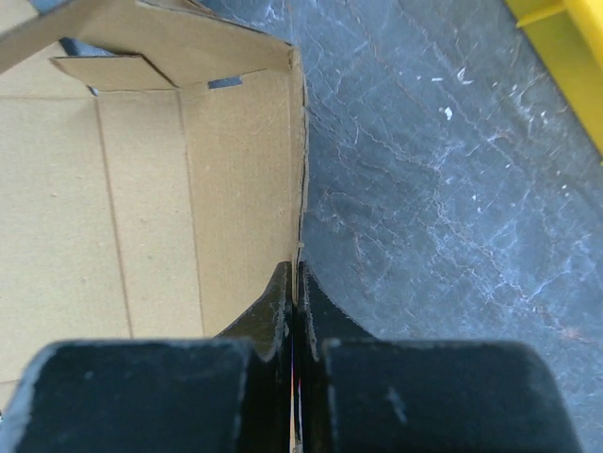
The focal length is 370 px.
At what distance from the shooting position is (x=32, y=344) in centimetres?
22.4

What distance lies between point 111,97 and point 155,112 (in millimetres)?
24

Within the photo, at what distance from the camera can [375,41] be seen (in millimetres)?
223

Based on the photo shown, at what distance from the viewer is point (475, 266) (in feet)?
0.92

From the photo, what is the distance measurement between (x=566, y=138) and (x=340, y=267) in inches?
7.56

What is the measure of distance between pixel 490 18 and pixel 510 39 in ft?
0.07

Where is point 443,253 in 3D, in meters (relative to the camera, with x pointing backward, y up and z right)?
(-0.272, -0.019, 0.106)

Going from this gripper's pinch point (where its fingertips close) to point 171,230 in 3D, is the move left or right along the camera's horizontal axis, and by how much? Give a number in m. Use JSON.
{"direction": "left", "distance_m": 0.074}

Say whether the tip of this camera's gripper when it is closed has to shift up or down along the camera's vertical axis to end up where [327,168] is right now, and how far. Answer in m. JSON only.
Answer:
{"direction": "up", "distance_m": 0.056}

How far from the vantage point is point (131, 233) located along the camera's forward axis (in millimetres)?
215

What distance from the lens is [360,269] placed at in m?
0.26

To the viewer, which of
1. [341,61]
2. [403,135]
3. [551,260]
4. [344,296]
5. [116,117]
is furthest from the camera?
[551,260]

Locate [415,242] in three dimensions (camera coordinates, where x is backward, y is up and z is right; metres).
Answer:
(-0.265, -0.011, 0.083)

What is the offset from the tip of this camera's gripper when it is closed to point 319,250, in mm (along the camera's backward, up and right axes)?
(-102, 2, 16)

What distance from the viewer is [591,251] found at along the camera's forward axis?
0.30 meters

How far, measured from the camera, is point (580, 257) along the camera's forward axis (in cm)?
30.0

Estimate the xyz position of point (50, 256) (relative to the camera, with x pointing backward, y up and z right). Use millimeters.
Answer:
(-210, -17, -144)

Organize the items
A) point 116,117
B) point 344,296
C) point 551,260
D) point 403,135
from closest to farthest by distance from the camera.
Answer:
point 116,117, point 403,135, point 344,296, point 551,260

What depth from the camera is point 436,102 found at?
0.24 m

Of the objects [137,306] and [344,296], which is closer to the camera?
[137,306]

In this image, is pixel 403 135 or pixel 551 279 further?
pixel 551 279

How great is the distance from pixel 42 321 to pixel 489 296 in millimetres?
314

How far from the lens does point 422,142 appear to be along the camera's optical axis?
0.25 m

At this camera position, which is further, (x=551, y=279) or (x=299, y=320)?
(x=551, y=279)

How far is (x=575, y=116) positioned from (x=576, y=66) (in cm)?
5.6

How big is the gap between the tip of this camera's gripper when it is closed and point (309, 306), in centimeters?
5.1

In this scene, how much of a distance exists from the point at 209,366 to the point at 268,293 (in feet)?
0.26
